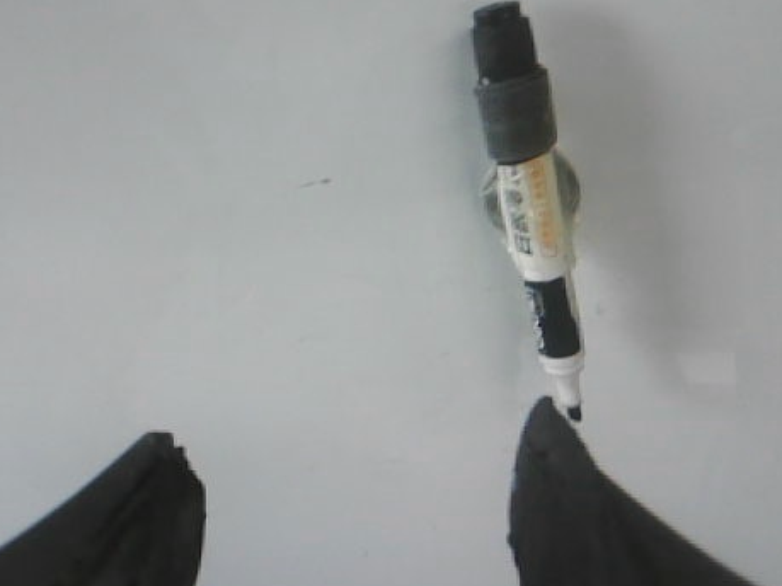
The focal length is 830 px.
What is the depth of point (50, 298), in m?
0.301
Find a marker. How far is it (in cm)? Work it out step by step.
Position in the image: (511, 91)
Edges: (500, 217), (563, 207)
Apparent size = sqrt((563 - 500)^2 + (217 - 207)^2) = 64 px
Physical size ≈ 1.8 cm
Distance = focal length * physical size / apparent size = 830 * 1.8 / 64 = 23.3 cm
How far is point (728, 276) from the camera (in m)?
0.280
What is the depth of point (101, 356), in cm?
31.4
